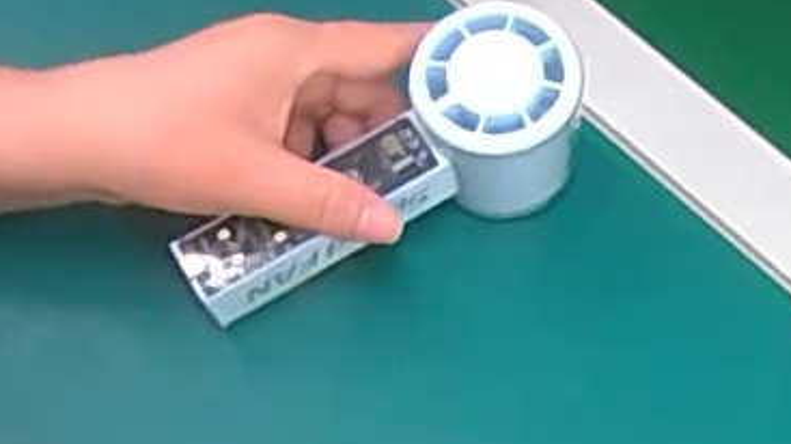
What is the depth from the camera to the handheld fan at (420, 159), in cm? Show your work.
Edges: (219, 326), (569, 37)
Real size parallel to the image plane ≈ 16.1 cm
Apparent size = sqrt((569 - 219)^2 + (326 - 37)^2) = 454 px
Focal length ≈ 1210 px
Distance from the camera = focal length * real size / apparent size = 1210 * 16.1 / 454 = 42.9 cm
